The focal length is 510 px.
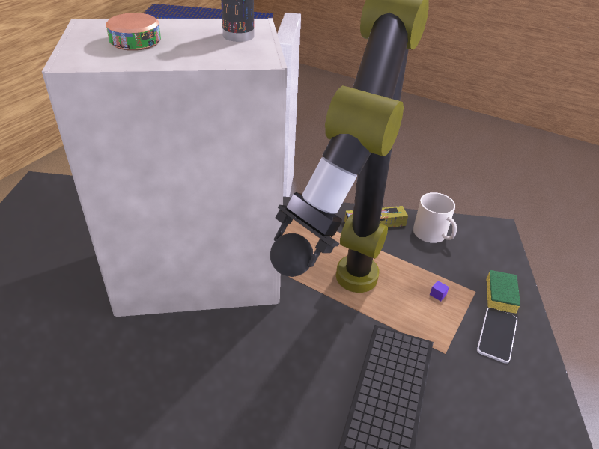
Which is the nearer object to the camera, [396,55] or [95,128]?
[396,55]

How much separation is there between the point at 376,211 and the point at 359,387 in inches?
14.11

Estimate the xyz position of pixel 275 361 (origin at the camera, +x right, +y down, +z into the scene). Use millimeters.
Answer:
(-49, 284, 1057)

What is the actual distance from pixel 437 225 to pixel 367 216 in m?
0.33

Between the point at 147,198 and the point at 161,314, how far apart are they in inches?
12.72

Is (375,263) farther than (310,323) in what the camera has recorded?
Yes

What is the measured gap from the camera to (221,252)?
3.430 feet

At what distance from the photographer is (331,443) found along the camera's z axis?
929mm

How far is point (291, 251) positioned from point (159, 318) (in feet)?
1.71

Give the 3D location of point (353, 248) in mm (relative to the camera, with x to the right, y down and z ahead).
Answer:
(121, 55, 1147)

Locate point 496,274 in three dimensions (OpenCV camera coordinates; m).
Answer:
(0.480, 0.121, 1.236)

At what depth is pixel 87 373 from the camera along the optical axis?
1.02 meters

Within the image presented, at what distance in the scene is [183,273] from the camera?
1069 mm

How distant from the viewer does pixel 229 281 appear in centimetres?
110.5

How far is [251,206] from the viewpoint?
97.9 centimetres

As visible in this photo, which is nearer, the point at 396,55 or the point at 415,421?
the point at 396,55

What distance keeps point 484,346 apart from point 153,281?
0.72 metres

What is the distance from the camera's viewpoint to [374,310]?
1.17 meters

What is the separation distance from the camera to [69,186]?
4.841 ft

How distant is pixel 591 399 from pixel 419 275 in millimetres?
1367

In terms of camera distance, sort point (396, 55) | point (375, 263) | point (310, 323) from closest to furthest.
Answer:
point (396, 55) → point (310, 323) → point (375, 263)

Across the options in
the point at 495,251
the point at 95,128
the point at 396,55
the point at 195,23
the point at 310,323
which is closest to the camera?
the point at 396,55

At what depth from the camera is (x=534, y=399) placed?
1.02 meters
